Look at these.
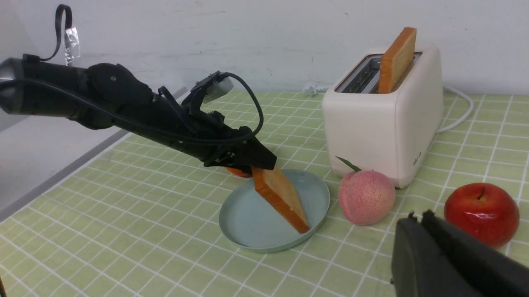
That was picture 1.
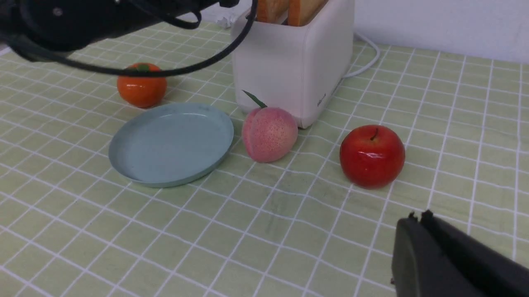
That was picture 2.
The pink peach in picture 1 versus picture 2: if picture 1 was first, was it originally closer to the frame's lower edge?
yes
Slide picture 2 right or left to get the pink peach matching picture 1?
right
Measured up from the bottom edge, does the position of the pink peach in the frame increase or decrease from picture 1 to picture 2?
increase
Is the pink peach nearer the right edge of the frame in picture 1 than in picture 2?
yes
